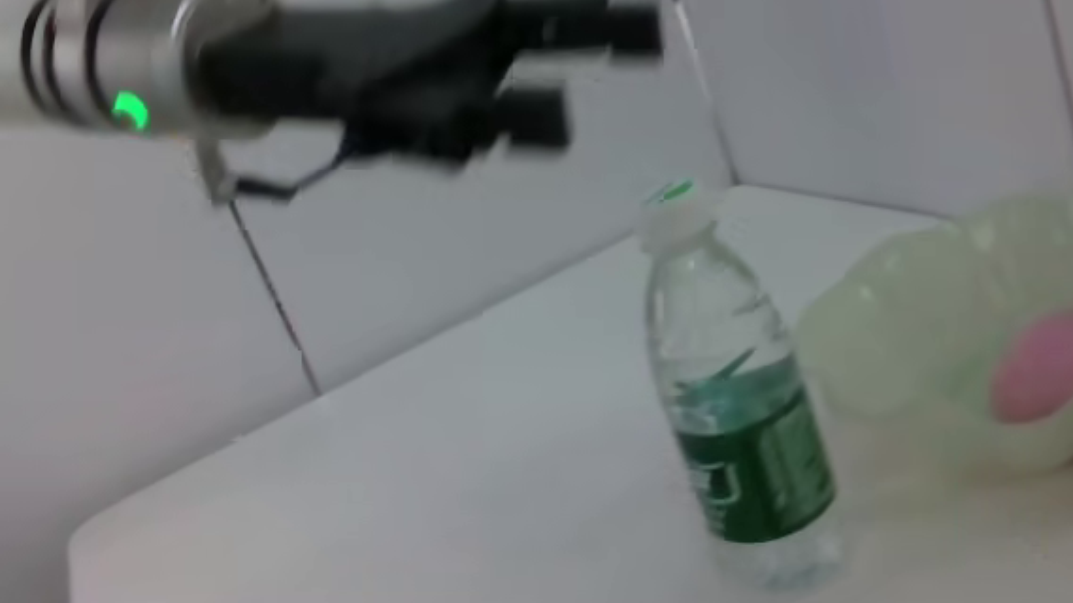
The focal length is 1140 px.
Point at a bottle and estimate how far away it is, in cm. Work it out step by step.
Location: (726, 375)
Opposite edges: (666, 408), (797, 366)
Apparent size = √((797 - 666)² + (408 - 366)²) = 138 px
True size ≈ 5.8 cm
Depth = focal length × true size / apparent size = 1140 × 5.8 / 138 = 47.9 cm
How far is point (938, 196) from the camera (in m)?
0.80
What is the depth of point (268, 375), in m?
0.90
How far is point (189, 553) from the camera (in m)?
0.72
